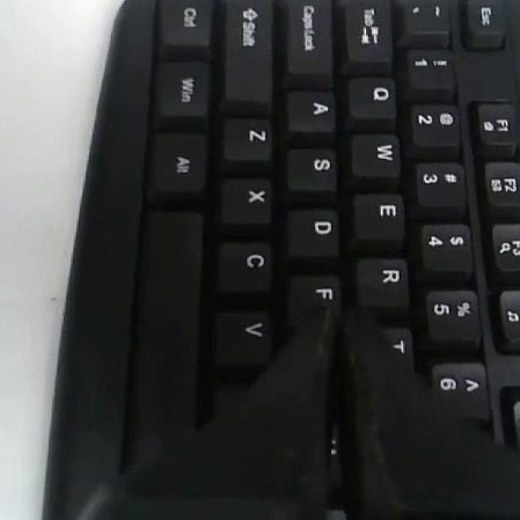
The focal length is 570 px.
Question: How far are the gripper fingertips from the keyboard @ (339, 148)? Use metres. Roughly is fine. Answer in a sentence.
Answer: The fingertips are 0.07 meters from the keyboard.

